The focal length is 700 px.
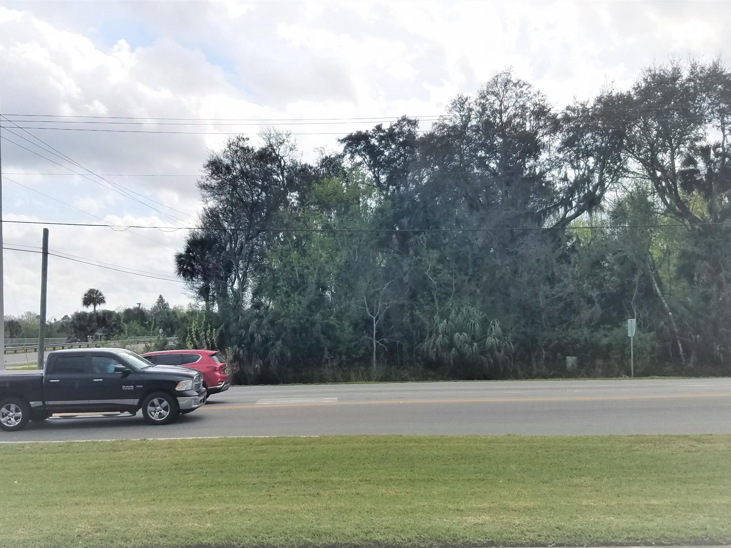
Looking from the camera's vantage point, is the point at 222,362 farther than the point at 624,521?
Yes

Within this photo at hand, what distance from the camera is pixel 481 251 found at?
39.7m

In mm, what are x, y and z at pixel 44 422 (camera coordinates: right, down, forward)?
(-7902, 3655, 16687)

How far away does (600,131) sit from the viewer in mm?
41003

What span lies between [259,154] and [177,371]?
1234 inches

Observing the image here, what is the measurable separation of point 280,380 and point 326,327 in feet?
13.1

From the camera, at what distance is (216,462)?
10486mm

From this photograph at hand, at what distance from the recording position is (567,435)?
43.9 ft

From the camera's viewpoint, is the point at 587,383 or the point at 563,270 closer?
the point at 587,383

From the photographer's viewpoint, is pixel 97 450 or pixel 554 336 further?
pixel 554 336

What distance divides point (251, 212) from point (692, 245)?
26.5 metres

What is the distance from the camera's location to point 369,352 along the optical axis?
39249mm

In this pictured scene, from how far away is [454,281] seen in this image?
39238 millimetres

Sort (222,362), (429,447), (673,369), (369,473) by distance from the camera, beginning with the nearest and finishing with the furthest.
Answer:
(369,473) < (429,447) < (222,362) < (673,369)

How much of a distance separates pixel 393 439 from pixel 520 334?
88.8 ft

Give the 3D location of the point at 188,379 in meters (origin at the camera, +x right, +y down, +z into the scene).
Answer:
(-4.18, 2.48, 16.17)

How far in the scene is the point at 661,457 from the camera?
10.7m

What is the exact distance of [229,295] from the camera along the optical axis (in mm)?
41500

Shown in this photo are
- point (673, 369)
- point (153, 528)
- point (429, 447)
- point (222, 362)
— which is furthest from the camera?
point (673, 369)

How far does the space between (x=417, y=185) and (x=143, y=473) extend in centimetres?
3368

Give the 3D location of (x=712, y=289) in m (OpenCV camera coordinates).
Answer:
(18.50, 0.85, 38.44)

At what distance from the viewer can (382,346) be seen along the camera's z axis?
39.2 m

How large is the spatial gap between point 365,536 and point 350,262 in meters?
33.8
